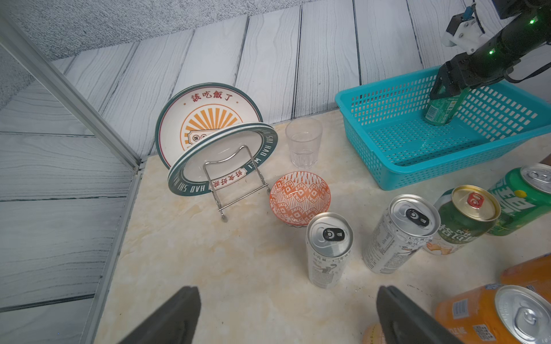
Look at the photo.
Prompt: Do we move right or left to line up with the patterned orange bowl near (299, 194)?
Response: Right

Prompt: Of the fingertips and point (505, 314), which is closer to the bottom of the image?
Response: Point (505, 314)

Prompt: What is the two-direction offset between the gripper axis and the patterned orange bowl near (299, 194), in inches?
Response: Right 1.4 inches and down 4.6 inches

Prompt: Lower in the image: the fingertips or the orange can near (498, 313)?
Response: The orange can near (498, 313)

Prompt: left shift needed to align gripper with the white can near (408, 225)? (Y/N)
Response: N

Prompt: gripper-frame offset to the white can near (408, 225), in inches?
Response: Right 5.6 inches, down 2.0 inches and forward 4.4 inches

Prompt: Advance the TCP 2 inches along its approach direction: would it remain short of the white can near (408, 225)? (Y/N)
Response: Y

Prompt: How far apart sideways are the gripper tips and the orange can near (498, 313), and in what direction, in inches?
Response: Right 8.3 inches

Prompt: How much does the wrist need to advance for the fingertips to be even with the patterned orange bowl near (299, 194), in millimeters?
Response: 289 millimeters

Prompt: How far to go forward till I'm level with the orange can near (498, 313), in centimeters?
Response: 5.0 centimeters

